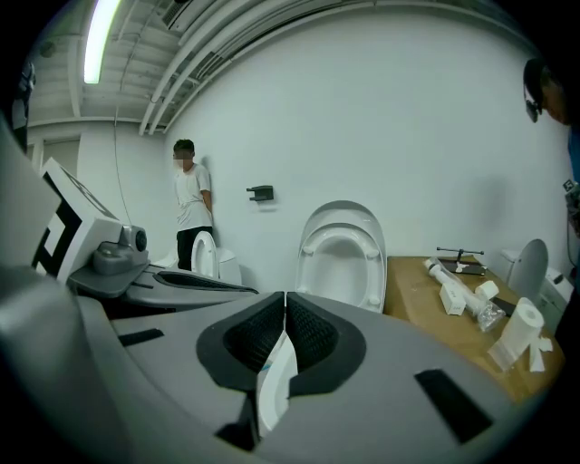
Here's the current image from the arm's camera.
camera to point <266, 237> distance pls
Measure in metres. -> around 1.066 m
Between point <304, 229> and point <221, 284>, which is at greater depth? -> point <304, 229>
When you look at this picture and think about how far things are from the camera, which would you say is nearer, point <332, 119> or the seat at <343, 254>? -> the seat at <343, 254>
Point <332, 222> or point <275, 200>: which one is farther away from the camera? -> point <275, 200>
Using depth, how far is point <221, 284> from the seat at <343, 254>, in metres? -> around 0.527 m
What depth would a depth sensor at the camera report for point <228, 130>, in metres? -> around 1.059 m
